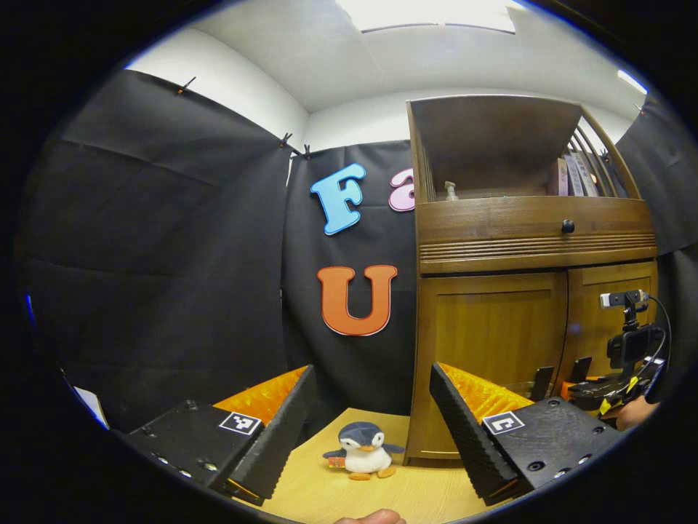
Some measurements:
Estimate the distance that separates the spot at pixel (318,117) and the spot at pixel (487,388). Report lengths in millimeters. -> 2114mm.
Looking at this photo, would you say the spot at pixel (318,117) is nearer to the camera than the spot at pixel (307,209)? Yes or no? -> No.
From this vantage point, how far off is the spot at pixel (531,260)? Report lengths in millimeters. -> 268mm.
